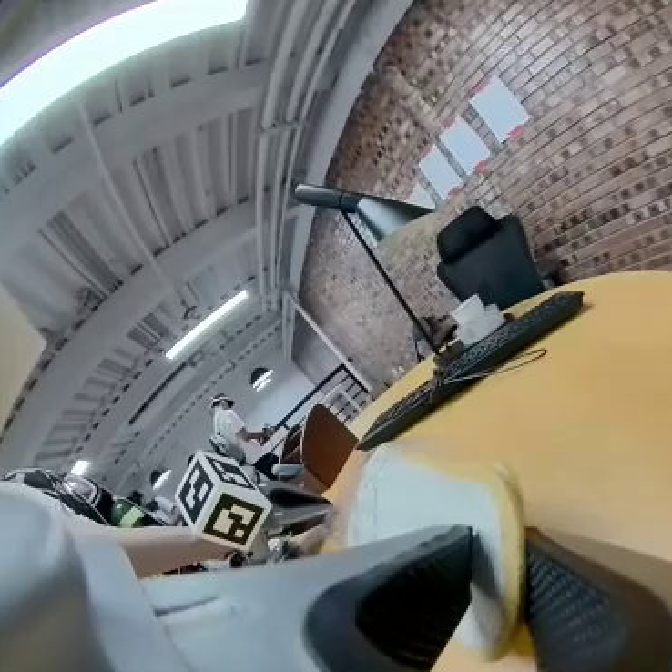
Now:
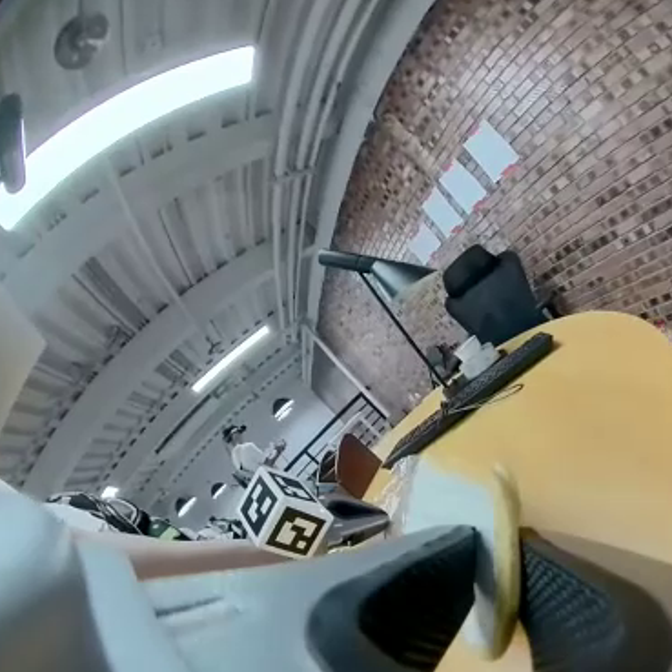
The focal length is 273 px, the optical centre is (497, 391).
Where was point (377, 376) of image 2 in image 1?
[360, 347]
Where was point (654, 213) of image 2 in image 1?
[671, 190]
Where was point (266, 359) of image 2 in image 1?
[245, 327]
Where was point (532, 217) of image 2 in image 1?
[539, 183]
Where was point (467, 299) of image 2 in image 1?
[461, 266]
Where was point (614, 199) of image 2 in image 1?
[630, 170]
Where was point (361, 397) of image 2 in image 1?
[342, 369]
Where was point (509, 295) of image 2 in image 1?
[508, 264]
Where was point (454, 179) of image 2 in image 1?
[456, 136]
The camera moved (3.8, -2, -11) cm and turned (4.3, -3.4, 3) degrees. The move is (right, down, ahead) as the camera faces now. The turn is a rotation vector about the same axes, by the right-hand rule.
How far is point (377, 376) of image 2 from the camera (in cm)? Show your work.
Match in image 1: (360, 347)
Lens distortion: too large to triangulate
Depth ≈ 426.7 cm
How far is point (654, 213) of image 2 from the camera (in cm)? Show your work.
Match in image 1: (671, 190)
Lens distortion: too large to triangulate
Depth ≈ 107.8 cm
